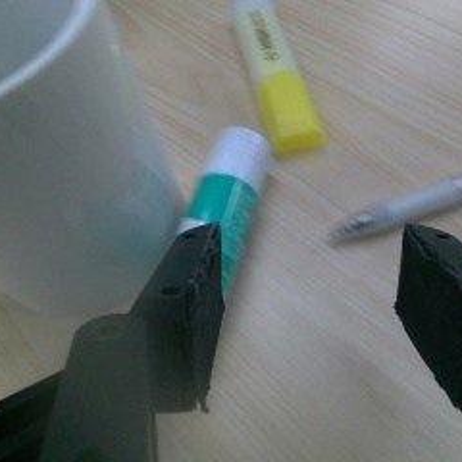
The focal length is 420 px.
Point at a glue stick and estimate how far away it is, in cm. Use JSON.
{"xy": [228, 206], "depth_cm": 15.4}
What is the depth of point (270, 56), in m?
0.215
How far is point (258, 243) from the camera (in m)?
0.172
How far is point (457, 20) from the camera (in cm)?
24.2
